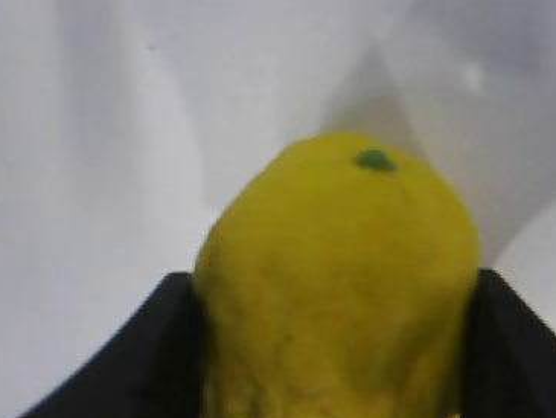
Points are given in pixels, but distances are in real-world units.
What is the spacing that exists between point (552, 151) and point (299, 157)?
1.79 inches

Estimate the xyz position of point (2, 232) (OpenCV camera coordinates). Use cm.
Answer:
(-6.1, 0.5, 17.3)

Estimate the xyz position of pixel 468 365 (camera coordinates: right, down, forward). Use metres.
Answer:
(0.028, 0.023, 0.109)

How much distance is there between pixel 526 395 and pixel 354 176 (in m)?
0.037

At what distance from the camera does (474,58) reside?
0.122 m

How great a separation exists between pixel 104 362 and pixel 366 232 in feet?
0.121

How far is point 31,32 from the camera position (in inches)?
5.89

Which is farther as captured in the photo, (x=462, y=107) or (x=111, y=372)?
(x=462, y=107)

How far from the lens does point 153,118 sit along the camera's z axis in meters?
0.148

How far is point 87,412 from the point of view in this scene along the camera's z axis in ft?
0.273

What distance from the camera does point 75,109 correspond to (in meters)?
0.153

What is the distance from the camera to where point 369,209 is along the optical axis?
0.335 feet

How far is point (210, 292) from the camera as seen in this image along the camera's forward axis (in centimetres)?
11.0

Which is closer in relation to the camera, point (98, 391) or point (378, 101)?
point (98, 391)

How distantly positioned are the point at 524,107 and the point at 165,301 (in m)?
0.066

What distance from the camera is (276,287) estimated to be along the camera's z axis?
0.336 feet

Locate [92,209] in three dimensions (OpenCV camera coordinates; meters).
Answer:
(-0.039, 0.000, 0.162)

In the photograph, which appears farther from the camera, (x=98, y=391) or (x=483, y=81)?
(x=483, y=81)

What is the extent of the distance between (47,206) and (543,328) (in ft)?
0.358

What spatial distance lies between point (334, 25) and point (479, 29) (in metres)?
0.025

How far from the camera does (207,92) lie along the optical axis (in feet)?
0.465
